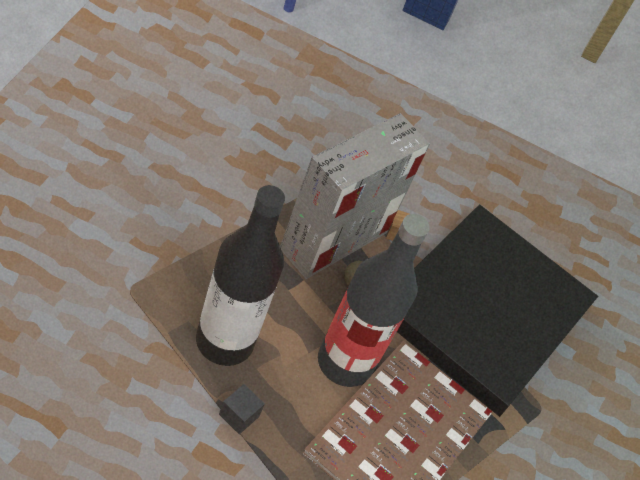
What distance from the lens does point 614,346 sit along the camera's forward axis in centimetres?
148.2

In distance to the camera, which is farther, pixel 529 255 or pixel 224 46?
pixel 224 46

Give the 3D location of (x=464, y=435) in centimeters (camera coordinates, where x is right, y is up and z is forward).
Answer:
(18.3, -24.7, 132.4)

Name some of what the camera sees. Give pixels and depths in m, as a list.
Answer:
- box (352, 194): 1.299 m

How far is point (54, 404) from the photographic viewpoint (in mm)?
1235

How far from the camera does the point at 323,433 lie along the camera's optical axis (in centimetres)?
127.9

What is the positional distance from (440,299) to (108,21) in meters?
0.678

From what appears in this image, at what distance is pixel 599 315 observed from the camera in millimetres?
1508

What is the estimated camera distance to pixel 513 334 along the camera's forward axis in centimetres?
140.7

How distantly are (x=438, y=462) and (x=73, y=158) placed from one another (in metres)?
0.644

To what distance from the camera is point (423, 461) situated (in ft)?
4.228

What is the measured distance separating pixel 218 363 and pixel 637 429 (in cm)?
57.2

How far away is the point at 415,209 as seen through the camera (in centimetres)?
154.4

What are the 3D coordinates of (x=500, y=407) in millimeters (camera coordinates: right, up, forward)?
(233, -216, 1352)

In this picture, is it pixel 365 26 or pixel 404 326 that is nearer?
pixel 404 326

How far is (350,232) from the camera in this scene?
4.586ft

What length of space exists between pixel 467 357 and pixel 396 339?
0.098m

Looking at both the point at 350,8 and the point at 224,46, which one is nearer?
the point at 224,46
